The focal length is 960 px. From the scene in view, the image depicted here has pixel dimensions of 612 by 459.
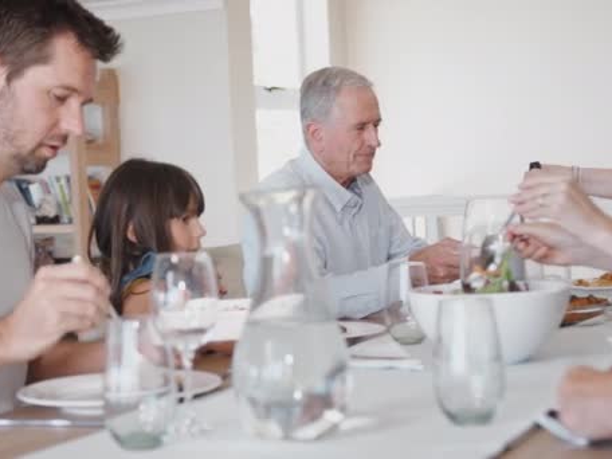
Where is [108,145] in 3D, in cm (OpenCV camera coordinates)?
(-87, -37, 422)

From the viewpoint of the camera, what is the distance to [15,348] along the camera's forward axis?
1.32 m

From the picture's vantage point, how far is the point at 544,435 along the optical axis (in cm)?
102

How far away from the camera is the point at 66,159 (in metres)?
4.30

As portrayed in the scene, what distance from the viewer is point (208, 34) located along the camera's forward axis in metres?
4.07

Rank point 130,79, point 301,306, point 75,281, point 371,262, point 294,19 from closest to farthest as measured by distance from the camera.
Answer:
point 301,306 < point 75,281 < point 371,262 < point 130,79 < point 294,19

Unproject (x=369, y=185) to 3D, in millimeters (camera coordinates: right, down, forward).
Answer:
(204, -139, 3052)

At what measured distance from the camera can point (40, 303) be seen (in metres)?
1.25

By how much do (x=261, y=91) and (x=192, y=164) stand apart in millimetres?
617

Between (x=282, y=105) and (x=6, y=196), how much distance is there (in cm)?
296

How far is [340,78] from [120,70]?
5.38 feet

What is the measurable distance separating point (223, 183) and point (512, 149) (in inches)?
63.7

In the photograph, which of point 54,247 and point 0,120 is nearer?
point 0,120

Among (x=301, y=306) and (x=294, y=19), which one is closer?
(x=301, y=306)

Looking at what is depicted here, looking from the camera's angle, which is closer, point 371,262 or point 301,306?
point 301,306

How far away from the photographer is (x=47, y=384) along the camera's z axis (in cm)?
135

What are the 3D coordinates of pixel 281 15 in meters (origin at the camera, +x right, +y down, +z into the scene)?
(-0.13, -1.10, 4.93)

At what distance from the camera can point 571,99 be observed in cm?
474

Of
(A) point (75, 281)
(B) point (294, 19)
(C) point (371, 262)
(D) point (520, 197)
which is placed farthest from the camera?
(B) point (294, 19)

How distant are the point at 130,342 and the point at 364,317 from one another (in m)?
1.23

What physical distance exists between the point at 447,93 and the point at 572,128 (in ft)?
2.20

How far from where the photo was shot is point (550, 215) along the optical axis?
1454 millimetres

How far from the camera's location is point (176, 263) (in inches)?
46.0
